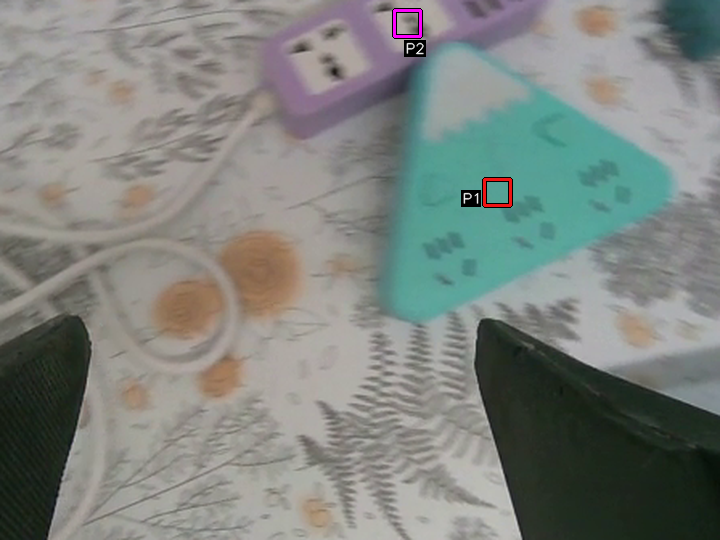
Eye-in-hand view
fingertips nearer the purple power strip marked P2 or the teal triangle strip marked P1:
The teal triangle strip.
